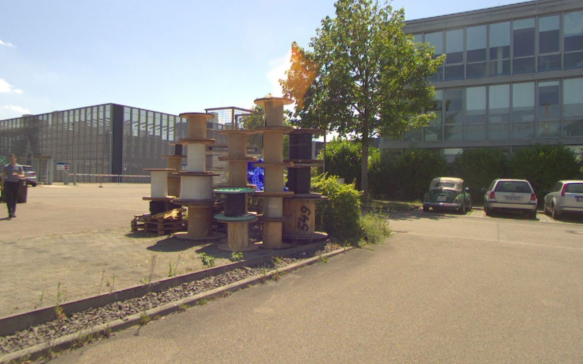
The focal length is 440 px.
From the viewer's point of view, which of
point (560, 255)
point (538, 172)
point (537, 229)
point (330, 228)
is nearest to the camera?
point (560, 255)

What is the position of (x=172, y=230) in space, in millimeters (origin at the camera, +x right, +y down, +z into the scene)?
(-2778, 1093, 9955)

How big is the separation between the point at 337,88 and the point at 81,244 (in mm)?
14115

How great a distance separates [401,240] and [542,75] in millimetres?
20956

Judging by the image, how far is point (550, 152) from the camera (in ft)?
75.6

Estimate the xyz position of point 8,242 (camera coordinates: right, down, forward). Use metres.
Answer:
(-5.38, 1.10, 7.74)

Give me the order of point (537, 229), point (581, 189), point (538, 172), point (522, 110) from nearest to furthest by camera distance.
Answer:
point (537, 229) < point (581, 189) < point (538, 172) < point (522, 110)

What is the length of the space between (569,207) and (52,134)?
2208 inches

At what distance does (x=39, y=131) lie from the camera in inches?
2212

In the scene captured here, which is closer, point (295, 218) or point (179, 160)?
point (295, 218)

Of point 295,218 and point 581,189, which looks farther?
point 581,189

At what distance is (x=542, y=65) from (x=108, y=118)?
41.4m

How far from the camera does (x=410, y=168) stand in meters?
25.2

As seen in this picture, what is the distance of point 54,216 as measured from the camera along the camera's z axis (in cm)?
1178

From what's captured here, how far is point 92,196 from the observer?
20.3 metres

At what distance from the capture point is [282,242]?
8.69 metres

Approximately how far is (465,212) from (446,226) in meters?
5.20

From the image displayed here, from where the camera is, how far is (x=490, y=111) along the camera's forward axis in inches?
1090

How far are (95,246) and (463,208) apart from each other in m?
15.5

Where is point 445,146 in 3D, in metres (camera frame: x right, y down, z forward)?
(9.40, -2.12, 28.54)

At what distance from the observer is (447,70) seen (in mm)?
29030

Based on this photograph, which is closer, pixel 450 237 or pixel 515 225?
pixel 450 237

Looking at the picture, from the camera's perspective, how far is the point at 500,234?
12.4m
